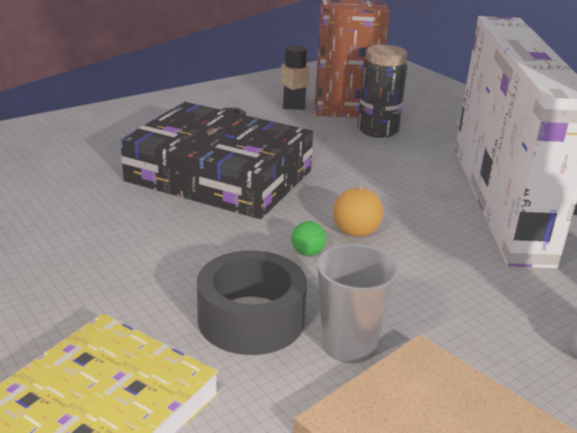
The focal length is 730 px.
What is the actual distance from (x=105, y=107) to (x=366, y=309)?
0.709 metres

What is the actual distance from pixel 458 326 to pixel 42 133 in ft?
2.251

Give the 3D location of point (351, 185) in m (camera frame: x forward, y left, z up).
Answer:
(0.988, -0.085, 0.041)

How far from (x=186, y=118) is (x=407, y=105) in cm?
43.1

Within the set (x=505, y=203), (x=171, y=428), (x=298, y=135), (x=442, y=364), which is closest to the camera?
(x=171, y=428)

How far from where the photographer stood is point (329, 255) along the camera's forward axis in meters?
0.677

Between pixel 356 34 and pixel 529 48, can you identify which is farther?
pixel 356 34

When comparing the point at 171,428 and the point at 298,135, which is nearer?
the point at 171,428

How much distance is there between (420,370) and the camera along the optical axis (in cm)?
64.5

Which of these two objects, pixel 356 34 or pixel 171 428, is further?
pixel 356 34

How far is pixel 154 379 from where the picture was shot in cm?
61.3

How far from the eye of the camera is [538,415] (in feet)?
1.982

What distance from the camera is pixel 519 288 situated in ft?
2.614

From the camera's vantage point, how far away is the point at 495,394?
62.3cm

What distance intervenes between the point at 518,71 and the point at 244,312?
1.375 ft

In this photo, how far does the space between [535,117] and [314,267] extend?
0.283 meters

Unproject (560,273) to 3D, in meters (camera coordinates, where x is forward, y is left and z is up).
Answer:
(0.826, -0.308, -0.064)

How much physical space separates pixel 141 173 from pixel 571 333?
1.812 ft

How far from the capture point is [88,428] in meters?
0.563

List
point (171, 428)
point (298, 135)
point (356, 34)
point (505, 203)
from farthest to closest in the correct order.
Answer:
1. point (356, 34)
2. point (298, 135)
3. point (505, 203)
4. point (171, 428)

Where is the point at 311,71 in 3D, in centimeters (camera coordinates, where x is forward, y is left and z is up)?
(138.8, -4.4, 27.6)

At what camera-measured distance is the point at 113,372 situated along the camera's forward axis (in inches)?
24.34

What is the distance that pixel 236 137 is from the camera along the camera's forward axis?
957mm
